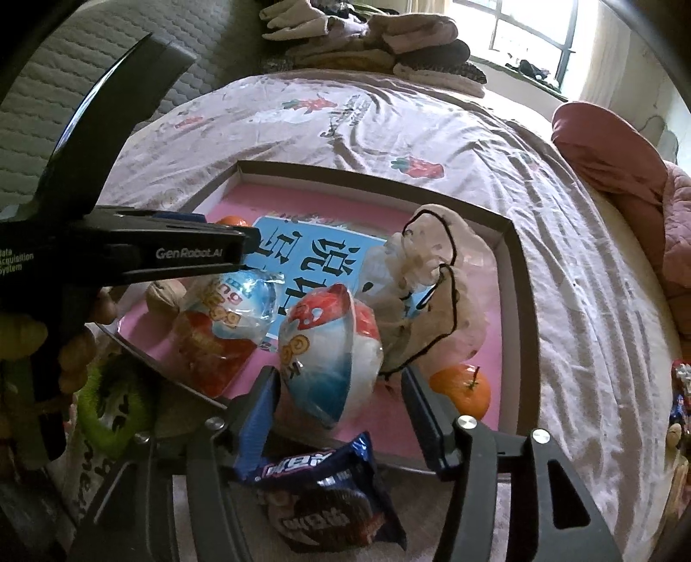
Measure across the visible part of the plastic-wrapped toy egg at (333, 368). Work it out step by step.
Real size ≈ 6.0 cm
Edges: (313, 290), (346, 417)
Size in pixels = sqrt((346 - 313)^2 + (417 - 290)^2) = 131 px
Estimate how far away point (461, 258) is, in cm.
14.2
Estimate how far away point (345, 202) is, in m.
0.249
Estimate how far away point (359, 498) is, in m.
0.079
